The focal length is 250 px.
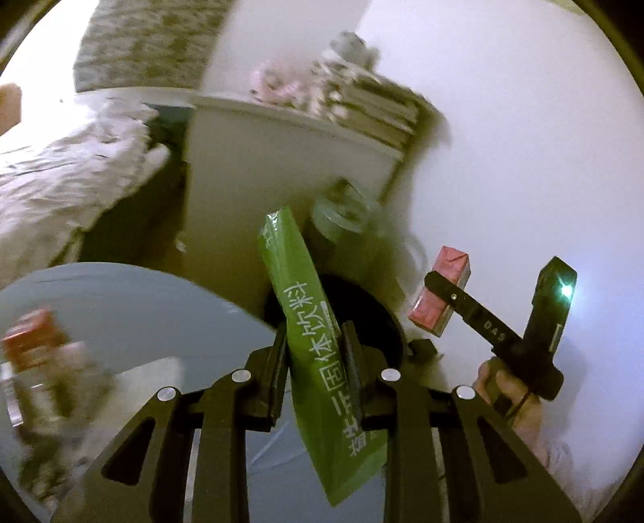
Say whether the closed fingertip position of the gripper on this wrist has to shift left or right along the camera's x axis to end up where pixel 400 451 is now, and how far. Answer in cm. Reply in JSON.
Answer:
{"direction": "right", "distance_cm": 2.1}

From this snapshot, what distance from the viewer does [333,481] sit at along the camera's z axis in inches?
3.37

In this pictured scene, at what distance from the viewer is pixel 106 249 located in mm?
542

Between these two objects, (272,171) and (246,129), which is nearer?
(246,129)

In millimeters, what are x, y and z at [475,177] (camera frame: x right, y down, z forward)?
(364, -207, 450)

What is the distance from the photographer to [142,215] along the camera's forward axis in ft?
2.673

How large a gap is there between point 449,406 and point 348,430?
4.7cm

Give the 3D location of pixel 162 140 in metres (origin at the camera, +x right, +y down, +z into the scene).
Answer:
(-0.820, -0.685, 1.010)

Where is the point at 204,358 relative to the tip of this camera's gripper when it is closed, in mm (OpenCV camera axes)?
(-112, 56, 90)

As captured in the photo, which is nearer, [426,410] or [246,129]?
[426,410]

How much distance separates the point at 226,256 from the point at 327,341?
2.301ft

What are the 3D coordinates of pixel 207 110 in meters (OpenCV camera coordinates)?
(-0.252, -0.369, 0.452)

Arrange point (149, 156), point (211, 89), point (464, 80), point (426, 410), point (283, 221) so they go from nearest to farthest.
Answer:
point (426, 410), point (283, 221), point (464, 80), point (149, 156), point (211, 89)

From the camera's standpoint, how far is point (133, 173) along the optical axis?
0.688 metres

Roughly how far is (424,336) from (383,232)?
269mm

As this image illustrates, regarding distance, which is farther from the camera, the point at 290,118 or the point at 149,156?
the point at 149,156

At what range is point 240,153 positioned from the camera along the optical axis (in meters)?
0.546

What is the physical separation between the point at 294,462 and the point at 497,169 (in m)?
0.600

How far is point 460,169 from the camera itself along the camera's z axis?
491 mm

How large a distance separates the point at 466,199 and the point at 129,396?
0.669 meters

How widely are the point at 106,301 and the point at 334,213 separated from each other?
1.554 ft

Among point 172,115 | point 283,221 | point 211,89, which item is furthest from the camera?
point 211,89

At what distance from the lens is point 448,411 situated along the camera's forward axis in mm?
62

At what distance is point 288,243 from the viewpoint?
4.56 inches

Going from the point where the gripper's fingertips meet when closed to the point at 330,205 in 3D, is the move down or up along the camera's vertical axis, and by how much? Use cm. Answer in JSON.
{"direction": "up", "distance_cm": 18.7}

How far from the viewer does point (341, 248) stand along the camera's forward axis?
0.547 m

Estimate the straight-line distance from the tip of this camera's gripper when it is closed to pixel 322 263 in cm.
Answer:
45.6
